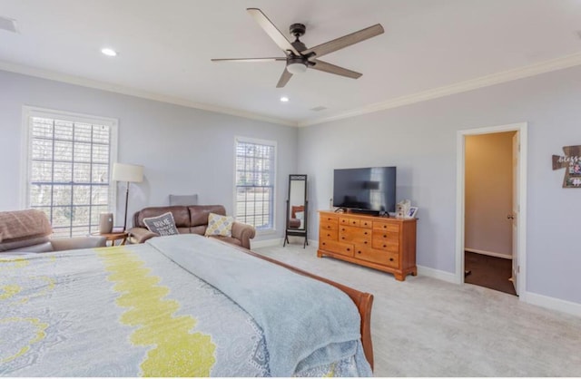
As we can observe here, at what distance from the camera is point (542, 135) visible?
325cm

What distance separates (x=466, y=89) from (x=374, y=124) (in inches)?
58.9

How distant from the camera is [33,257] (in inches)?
84.7

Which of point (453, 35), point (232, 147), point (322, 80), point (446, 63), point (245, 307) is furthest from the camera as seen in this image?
point (232, 147)

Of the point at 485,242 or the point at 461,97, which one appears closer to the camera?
the point at 461,97

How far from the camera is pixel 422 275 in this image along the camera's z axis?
169 inches

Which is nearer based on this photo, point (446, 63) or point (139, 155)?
point (446, 63)

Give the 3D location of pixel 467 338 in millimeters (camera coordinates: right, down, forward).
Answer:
(1580, 1330, 2467)

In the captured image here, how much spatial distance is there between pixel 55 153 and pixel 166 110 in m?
1.68

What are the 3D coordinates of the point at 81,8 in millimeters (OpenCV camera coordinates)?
(-1788, -1548, 2367)

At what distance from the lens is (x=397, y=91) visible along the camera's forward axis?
13.9ft

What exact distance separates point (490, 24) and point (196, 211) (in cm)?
454

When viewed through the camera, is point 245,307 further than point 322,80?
No

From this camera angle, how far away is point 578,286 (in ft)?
9.84

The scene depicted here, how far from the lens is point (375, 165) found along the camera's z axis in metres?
4.99

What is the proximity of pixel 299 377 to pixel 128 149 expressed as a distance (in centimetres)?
434

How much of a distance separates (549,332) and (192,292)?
3.25 metres

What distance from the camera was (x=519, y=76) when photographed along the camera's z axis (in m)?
3.40

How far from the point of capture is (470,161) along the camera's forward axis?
595 centimetres

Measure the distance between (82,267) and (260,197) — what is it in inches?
167

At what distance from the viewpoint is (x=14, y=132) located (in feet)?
11.7

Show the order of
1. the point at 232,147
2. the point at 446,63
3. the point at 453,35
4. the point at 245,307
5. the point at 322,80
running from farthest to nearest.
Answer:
the point at 232,147
the point at 322,80
the point at 446,63
the point at 453,35
the point at 245,307

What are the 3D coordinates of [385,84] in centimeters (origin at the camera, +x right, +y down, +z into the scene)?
(136, -150, 397)
